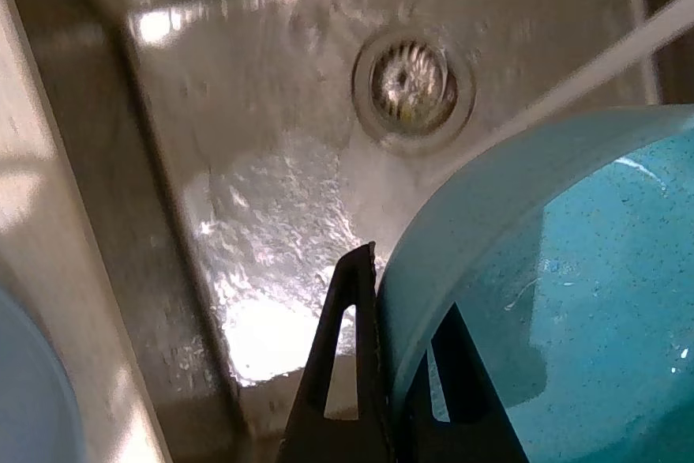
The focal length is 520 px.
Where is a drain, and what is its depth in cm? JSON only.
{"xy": [411, 73], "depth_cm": 46.4}
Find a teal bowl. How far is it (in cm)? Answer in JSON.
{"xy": [622, 242], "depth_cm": 13.5}
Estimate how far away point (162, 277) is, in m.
0.35
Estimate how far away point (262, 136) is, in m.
0.45
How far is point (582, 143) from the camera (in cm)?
7.9
